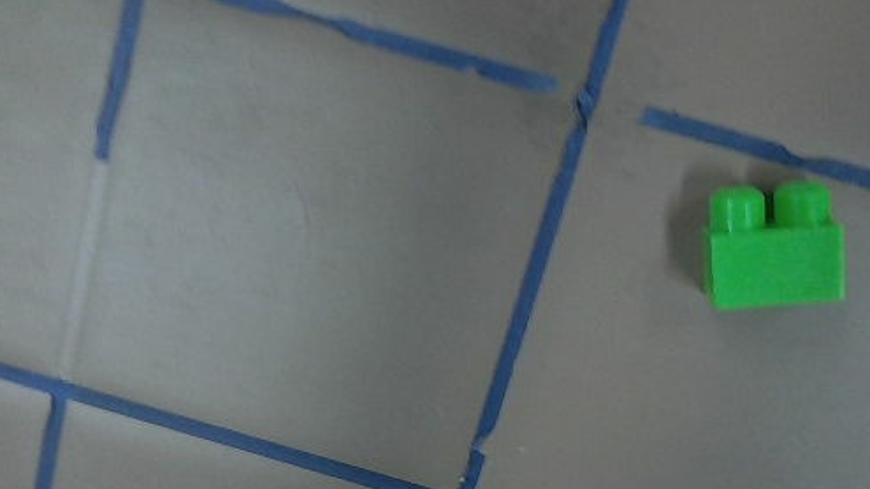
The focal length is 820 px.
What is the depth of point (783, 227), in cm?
40.2
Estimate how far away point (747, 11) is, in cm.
40.4
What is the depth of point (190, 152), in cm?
43.6
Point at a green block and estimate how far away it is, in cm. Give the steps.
Position in the image: (774, 248)
Opposite edges: (707, 250), (844, 240)
Size in pixels = √((844 - 707)² + (250 - 240)²) = 137 px
Physical size ≈ 6.5 cm
Depth = focal length · physical size / size in pixels = 820 · 6.5 / 137 = 38.9 cm
